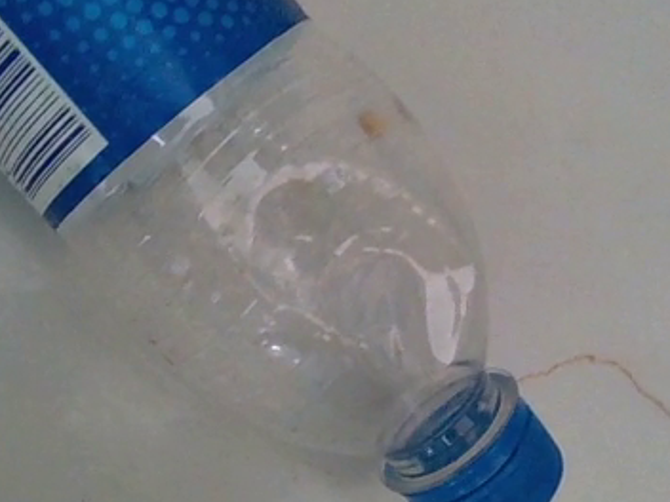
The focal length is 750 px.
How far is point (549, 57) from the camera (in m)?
0.20
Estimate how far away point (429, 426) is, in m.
0.13
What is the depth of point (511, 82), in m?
0.20
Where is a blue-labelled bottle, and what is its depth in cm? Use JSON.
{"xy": [187, 94], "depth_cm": 10.6}
